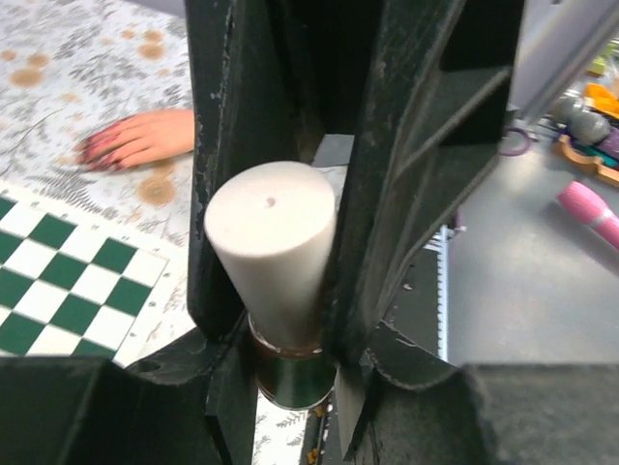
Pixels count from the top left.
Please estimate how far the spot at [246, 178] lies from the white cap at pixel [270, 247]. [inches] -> 0.7
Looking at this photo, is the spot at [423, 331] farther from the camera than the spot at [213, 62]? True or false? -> True.
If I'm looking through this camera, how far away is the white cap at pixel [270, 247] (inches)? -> 2.6
